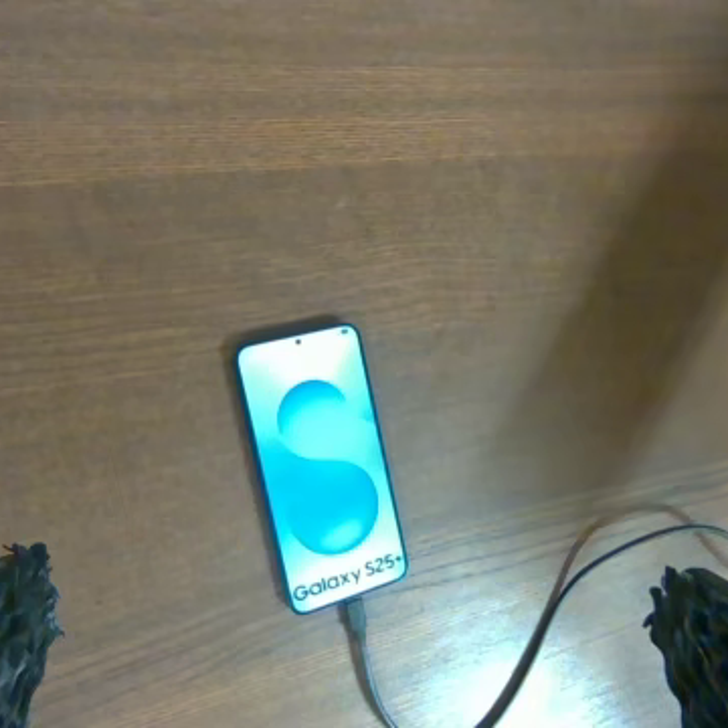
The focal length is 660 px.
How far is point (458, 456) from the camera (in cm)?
42.4
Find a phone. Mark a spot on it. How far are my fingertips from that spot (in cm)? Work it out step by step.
Where the fingertips would meet: at (360, 597), depth ≈ 9.5 cm
Phone: at (306, 381), depth ≈ 37.6 cm
Forward = object depth - fingertip depth = 37.6 - 9.5 = 28.1 cm
Right of the fingertips ≈ -3.3 cm
Down from the fingertips ≈ -2.5 cm
Straight-line distance = √(forward² + right² + down²) = √(28.1² + (-3.3)² + (-2.5)²) = 28.4 cm
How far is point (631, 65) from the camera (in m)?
0.490
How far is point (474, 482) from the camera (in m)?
0.428
